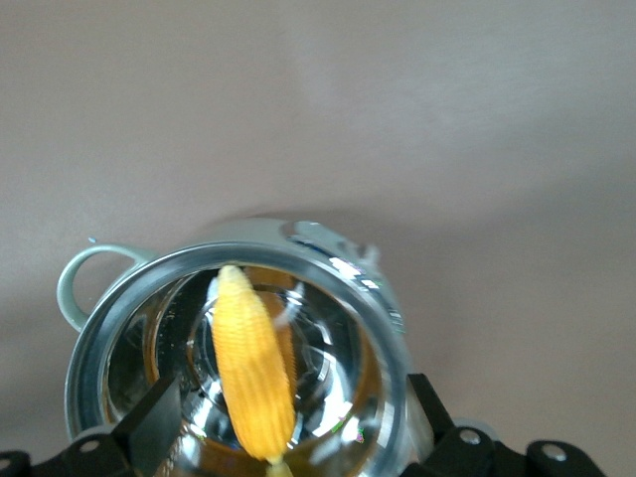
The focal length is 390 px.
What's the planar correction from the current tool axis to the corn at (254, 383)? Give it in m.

Move 0.033 metres left and 0.049 metres down.

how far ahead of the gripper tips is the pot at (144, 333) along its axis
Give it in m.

About 0.132 metres along the axis.

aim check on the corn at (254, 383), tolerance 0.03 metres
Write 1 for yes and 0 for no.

0

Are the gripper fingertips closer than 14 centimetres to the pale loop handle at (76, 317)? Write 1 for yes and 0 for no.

0

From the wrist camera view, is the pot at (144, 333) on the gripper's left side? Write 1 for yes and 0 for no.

1

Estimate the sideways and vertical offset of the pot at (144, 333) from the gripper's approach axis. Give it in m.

The gripper should go 0.125 metres left and 0.028 metres down.

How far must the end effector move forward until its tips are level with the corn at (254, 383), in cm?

Looks like 9.4 centimetres.

